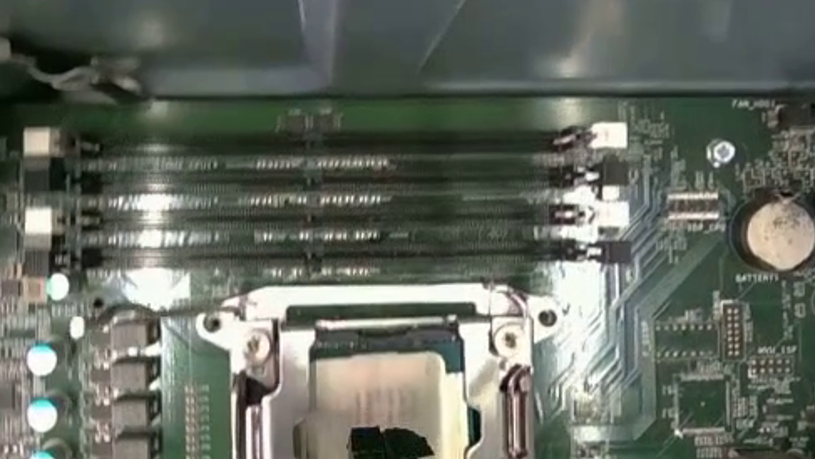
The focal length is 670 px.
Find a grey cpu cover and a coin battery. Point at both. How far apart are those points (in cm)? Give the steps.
Grey cpu cover: pixel (268, 371), depth ≈ 18.2 cm
Coin battery: pixel (779, 235), depth ≈ 18.5 cm
Difference in the image plane ≈ 14.7 cm
Depth difference = 18.5 - 18.2 = 0.3 cm
Distance = √(difference in the image plane² + depth difference²) = √(14.7² + 0.3²) = 14.7 cm
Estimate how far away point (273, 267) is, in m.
0.186
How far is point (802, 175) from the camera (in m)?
0.192
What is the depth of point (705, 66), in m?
0.166
